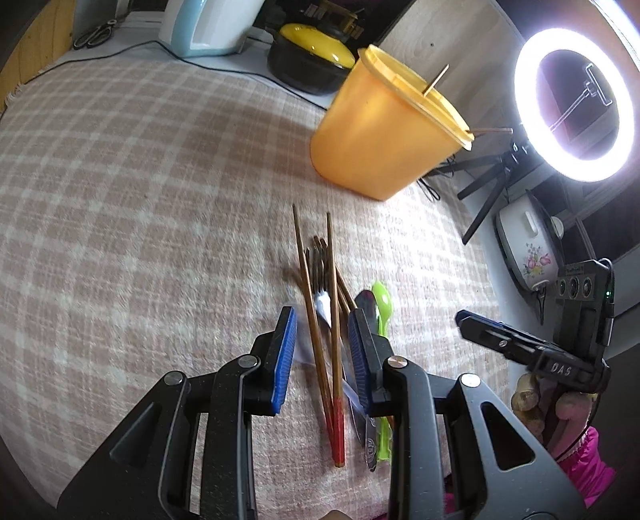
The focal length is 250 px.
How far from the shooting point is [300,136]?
0.278m

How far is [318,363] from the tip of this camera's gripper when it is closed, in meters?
0.060

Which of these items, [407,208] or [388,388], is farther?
[407,208]

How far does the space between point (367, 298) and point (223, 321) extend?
4.72 inches

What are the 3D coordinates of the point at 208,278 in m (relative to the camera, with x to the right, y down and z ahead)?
(-0.079, 0.018, 0.161)

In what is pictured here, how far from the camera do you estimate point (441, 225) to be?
364mm

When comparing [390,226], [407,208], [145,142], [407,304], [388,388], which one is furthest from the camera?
[407,208]

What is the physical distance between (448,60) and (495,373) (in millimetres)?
610

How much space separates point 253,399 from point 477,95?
682 mm

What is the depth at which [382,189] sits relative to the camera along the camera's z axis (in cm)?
27.4

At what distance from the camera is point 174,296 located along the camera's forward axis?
143mm

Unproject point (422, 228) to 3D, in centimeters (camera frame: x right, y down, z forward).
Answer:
(14.4, -3.5, 32.8)

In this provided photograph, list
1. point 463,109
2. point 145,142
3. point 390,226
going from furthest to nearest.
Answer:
point 463,109 → point 390,226 → point 145,142

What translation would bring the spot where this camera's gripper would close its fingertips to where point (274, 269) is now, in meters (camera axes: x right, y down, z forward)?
(-0.036, -0.022, 0.060)

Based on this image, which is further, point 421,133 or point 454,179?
point 454,179

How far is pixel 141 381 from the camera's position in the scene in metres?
0.107

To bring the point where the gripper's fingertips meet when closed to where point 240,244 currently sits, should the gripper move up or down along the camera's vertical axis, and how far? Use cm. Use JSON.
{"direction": "up", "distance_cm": 4.2}

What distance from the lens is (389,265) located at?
0.260 meters

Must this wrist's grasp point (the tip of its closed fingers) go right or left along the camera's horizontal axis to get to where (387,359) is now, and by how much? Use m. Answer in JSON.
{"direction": "right", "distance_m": 0.023}

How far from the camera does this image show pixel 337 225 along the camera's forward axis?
0.802 feet

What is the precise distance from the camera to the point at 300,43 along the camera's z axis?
0.866 feet

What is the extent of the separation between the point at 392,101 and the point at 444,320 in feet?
0.823

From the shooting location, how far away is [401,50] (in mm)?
344

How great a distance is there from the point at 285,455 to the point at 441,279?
0.277 metres

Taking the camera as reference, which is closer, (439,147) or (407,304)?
(439,147)

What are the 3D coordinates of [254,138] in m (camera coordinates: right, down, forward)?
(-0.072, -0.124, 0.239)

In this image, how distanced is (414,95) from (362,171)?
103 mm
